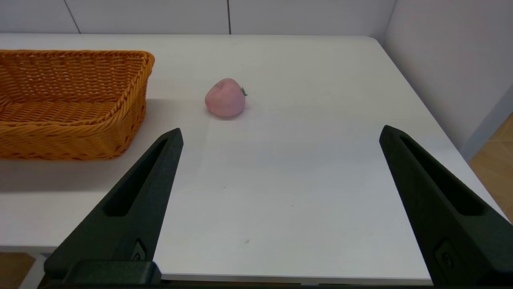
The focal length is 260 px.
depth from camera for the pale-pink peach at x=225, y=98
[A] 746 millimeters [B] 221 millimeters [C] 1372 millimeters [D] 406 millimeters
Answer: [D]
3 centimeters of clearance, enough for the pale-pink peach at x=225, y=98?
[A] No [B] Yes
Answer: [A]
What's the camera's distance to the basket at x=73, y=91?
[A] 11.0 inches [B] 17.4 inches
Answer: [B]
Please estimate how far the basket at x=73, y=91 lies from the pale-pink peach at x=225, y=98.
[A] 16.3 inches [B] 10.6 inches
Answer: [B]
